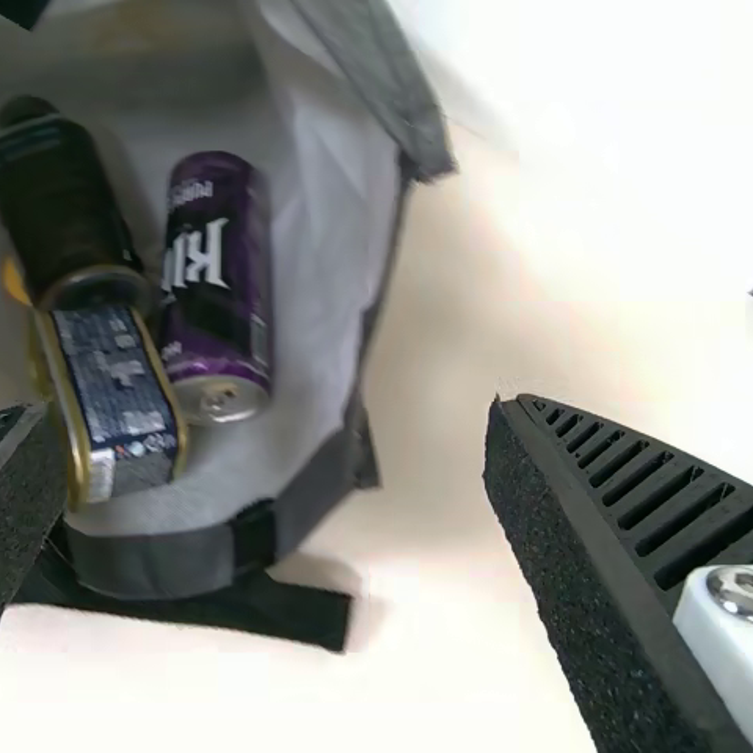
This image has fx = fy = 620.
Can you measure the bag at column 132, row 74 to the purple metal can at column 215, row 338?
About 0.267 m
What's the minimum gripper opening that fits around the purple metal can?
About 0.055 m
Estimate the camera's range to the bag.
About 0.443 m
